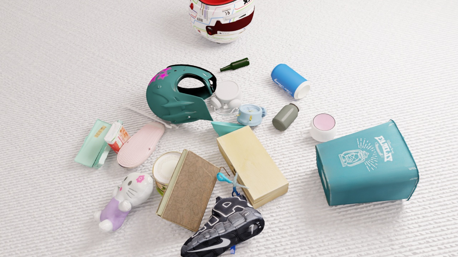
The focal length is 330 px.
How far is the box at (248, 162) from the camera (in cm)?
103.9
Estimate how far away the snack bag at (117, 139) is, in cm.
114.6
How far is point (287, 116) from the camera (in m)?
1.11
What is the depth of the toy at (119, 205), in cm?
101.4
